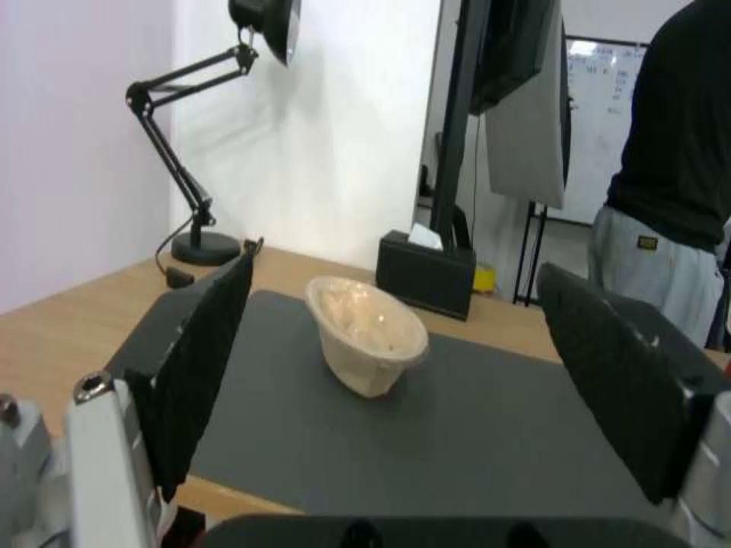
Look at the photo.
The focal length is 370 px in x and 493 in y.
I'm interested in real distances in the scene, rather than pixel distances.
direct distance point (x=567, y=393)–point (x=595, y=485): 17.0 cm
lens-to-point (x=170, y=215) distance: 104.8 cm
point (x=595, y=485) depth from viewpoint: 40.6 cm
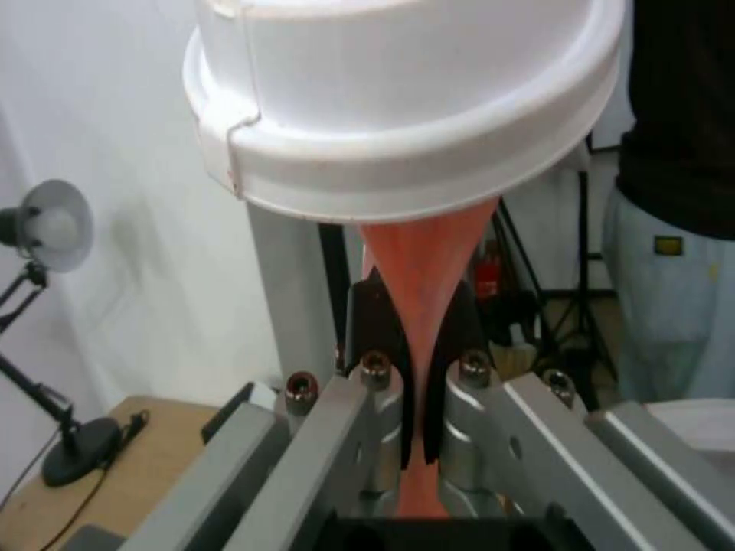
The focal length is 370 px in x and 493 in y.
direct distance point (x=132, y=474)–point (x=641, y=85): 121.5 cm
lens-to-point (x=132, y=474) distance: 76.2 cm
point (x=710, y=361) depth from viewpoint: 76.7 cm
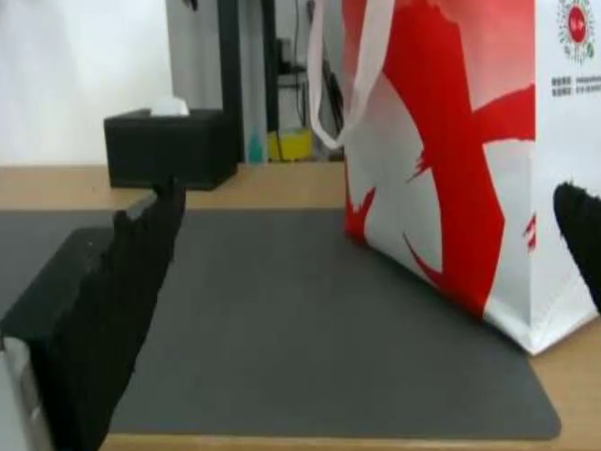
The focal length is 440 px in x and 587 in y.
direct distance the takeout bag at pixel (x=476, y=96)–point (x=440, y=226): 9.1 cm
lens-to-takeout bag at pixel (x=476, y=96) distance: 32.7 cm
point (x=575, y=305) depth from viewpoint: 35.1 cm
